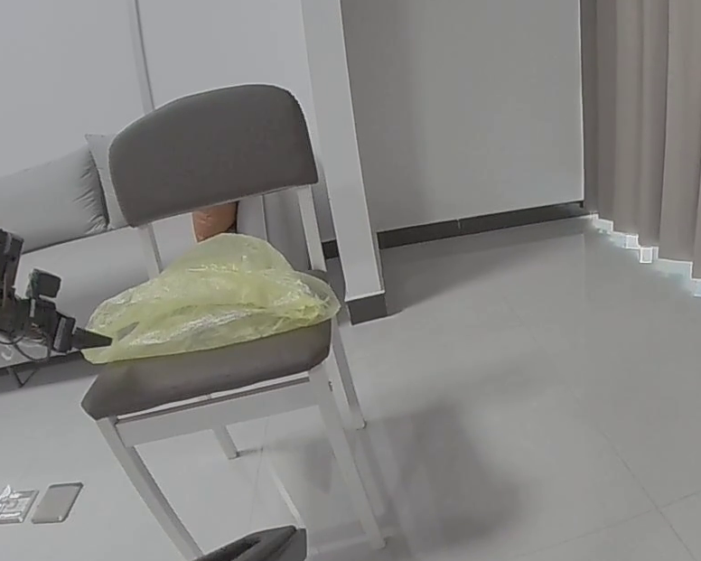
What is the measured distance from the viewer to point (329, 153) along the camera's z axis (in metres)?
1.492

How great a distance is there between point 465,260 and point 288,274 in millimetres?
1376

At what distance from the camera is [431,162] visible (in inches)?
85.28

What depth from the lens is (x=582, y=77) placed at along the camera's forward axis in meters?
1.985

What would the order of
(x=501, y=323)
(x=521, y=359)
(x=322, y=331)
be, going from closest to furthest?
(x=322, y=331), (x=521, y=359), (x=501, y=323)

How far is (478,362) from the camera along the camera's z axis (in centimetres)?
128.0

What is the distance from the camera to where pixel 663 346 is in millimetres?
1108

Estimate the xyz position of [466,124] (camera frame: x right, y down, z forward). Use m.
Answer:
(0.511, -0.738, 2.098)

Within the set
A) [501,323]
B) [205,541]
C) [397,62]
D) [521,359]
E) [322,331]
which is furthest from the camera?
[397,62]

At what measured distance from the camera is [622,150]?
170.4 cm

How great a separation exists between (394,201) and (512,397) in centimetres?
133.6

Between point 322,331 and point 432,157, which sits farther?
point 432,157

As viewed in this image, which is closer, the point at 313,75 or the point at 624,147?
the point at 313,75

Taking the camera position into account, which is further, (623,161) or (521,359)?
(623,161)

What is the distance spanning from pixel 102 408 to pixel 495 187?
196.1cm

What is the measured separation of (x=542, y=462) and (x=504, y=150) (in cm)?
164.5

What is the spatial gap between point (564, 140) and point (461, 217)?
0.651 meters

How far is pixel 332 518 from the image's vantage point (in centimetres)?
91.0

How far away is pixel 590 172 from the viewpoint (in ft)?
6.819

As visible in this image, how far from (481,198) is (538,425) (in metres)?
1.454

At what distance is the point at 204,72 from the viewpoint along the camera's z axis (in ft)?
6.863

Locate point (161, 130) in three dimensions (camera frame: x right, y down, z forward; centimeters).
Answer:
(-36.5, -27.5, 88.7)

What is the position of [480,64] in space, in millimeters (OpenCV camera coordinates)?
(547, -1007, 2008)
